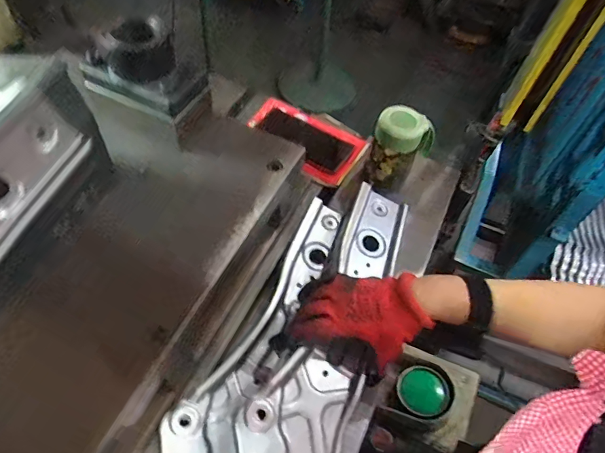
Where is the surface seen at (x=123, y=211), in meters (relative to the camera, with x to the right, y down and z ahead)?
(-0.196, -0.017, 0.486)

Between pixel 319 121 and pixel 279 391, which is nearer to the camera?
pixel 279 391

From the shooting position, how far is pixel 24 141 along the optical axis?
1.190ft

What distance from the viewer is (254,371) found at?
502 mm

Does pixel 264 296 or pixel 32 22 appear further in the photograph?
pixel 32 22

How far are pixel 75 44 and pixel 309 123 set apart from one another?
18.66 inches

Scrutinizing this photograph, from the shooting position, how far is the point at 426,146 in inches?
26.24

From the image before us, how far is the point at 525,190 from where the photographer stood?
118.2cm

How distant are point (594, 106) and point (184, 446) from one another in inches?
42.69

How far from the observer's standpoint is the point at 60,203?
451 mm

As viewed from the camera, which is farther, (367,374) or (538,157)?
(538,157)

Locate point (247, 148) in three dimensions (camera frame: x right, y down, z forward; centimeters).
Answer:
(-6.9, -9.8, 55.7)

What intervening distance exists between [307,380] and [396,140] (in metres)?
0.349

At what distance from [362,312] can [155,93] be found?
33.2 centimetres

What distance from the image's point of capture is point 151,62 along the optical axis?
509 mm

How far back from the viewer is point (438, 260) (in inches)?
38.86

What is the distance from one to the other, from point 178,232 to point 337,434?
281 mm

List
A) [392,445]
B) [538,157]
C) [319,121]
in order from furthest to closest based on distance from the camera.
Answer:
1. [538,157]
2. [319,121]
3. [392,445]

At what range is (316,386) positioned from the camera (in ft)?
1.532

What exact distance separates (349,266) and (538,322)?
0.727 feet

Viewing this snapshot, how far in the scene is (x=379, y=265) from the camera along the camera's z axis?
570mm

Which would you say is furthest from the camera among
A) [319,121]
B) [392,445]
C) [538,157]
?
[538,157]

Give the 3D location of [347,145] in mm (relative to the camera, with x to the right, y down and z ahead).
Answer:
(77, -139, 758)
